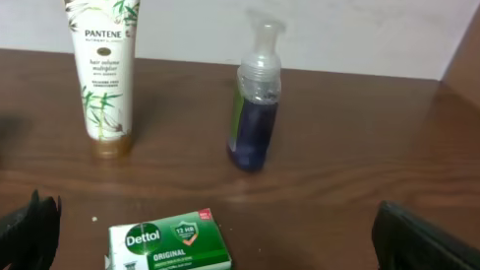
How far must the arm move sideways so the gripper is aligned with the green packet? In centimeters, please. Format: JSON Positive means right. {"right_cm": -3.4}
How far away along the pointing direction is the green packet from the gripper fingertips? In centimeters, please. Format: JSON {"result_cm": 9.6}
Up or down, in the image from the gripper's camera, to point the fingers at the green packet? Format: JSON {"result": "down"}
